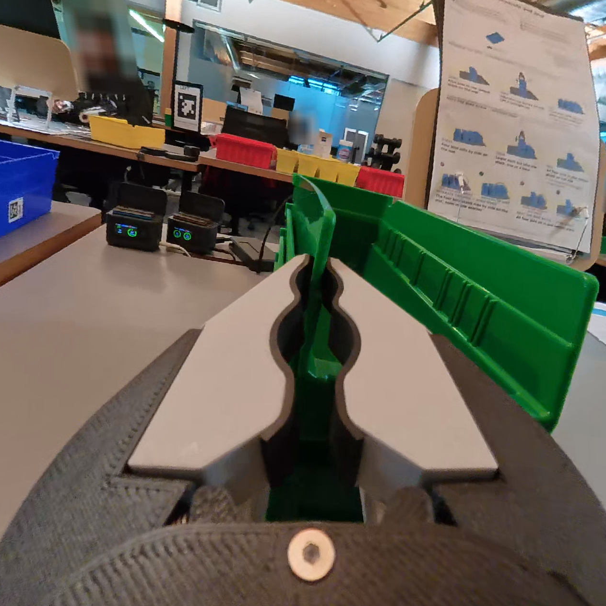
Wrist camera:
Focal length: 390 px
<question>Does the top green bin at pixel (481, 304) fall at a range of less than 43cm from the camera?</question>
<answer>yes</answer>
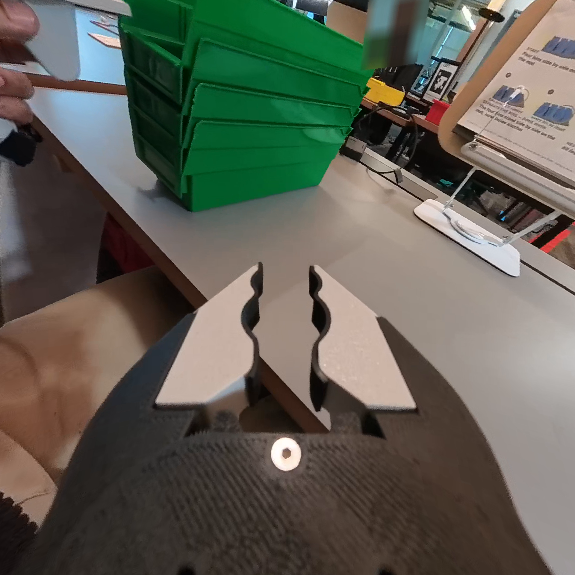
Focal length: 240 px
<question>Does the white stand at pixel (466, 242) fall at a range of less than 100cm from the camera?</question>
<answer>yes</answer>
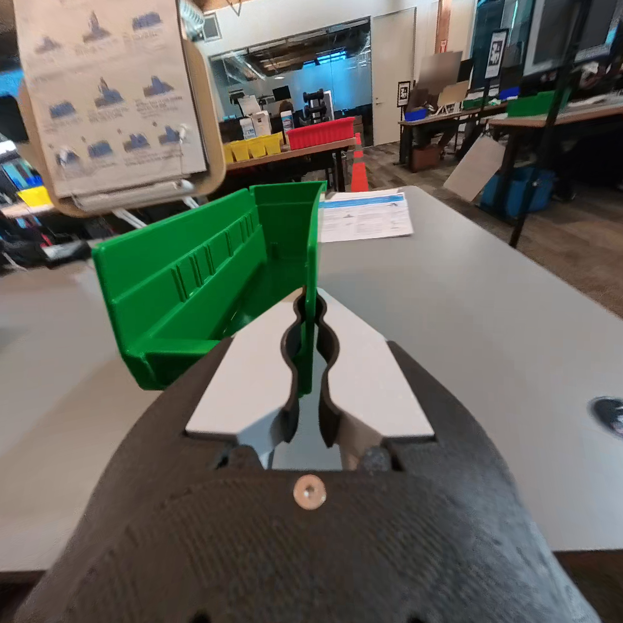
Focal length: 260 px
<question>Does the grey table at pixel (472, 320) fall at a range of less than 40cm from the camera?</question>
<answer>yes</answer>
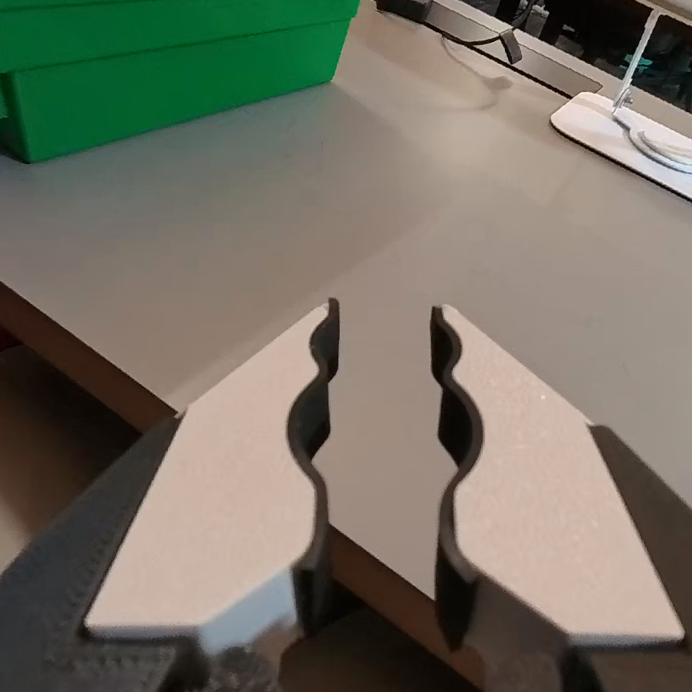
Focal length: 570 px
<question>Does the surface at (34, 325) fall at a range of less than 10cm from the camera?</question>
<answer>no</answer>
